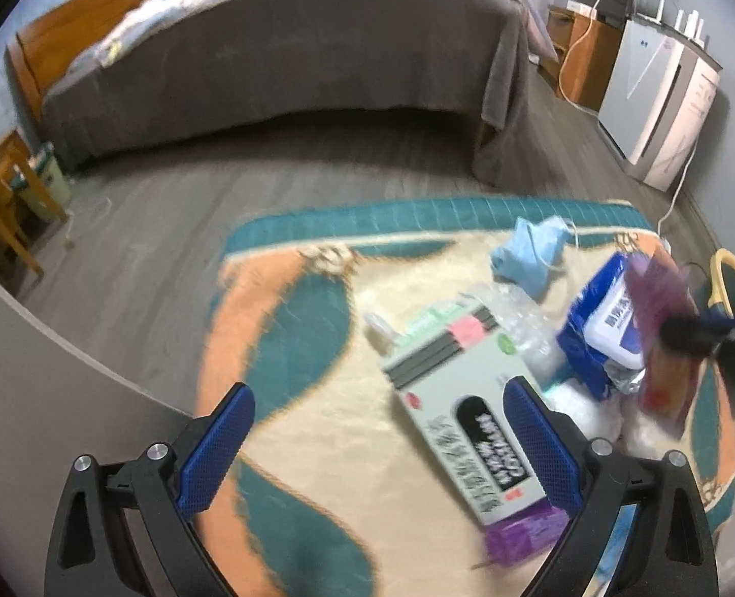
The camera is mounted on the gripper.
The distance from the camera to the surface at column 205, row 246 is 61 cm.
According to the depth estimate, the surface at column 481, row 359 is 16 cm from the camera.
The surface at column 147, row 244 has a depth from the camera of 63 cm.
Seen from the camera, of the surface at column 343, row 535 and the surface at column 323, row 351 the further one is the surface at column 323, row 351.
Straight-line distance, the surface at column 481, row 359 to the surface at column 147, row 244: 78 cm.
